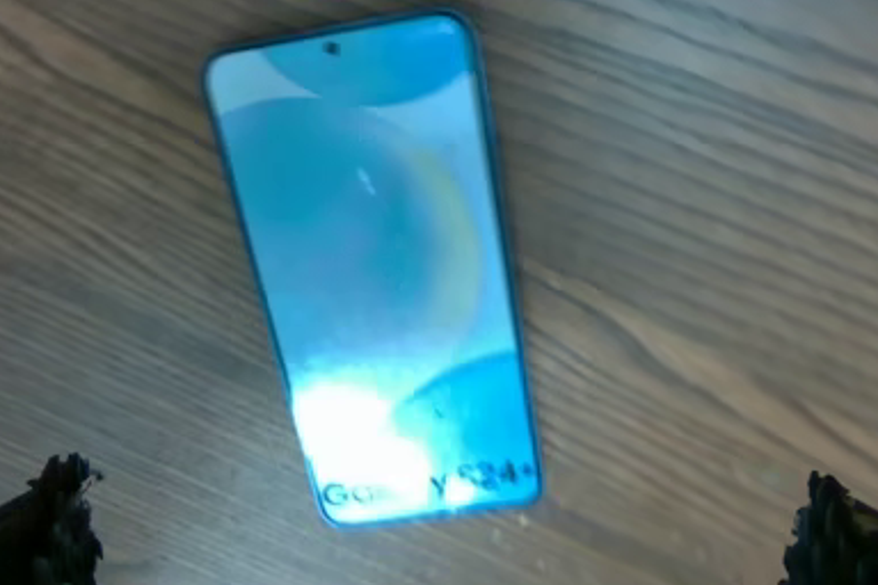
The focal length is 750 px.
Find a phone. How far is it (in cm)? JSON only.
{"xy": [350, 113], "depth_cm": 20.2}
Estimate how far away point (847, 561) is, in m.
0.085
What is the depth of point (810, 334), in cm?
23.2
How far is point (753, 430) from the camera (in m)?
0.244
